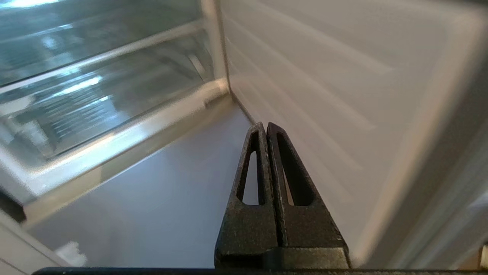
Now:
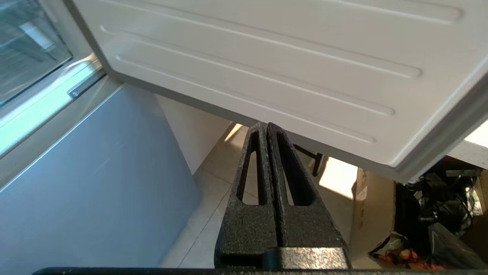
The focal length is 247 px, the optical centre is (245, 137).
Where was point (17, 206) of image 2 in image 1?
[157, 169]
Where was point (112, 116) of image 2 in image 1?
[225, 124]
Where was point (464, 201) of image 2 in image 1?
out of view
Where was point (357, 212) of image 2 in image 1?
out of view
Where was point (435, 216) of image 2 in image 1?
out of view
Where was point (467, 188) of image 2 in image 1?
out of view
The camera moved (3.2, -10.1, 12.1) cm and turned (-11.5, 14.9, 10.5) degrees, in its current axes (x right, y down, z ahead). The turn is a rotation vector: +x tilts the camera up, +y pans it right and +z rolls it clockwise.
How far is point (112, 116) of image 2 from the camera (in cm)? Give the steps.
Same point in image 1: (225, 124)
Lens distortion: small
With the camera's turn undone = (225, 124) rotated by (11.5, -14.9, -10.5) degrees = (149, 81)
Shift in x = 149 − 112 = 37 px
Pixels from centre = 149 − 245 = -96 px
Depth = (focal length × move right − pixels from centre × move ahead) ÷ shift = (247 × 3.2 − (-96) × 12.1) ÷ 37 = (790.4 − (-1161.6)) ÷ 37 = 1952 ÷ 37 = 52.8 cm
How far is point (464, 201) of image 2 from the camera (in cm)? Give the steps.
Same point in image 1: out of view, so can't triangulate
Estimated depth ≈ 90.5 cm
